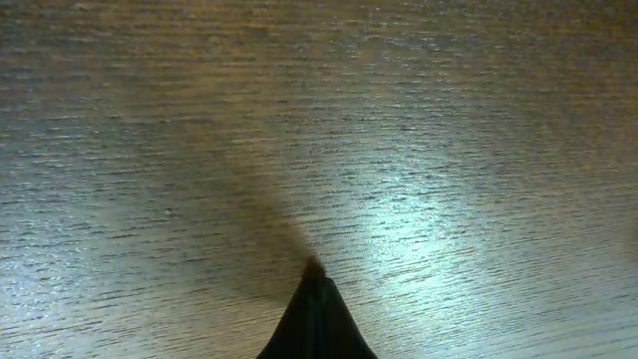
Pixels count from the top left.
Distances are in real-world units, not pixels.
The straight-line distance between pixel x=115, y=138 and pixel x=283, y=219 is 4.1 centimetres.
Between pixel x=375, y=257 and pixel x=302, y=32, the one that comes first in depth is pixel x=302, y=32.
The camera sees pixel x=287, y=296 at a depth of 9.6 centimetres.
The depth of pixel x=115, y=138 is 6.4 centimetres.
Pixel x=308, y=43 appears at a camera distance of 6.4 centimetres.
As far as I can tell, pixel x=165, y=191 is 7.1 centimetres from the camera.
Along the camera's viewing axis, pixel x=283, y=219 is 8.2 centimetres out.
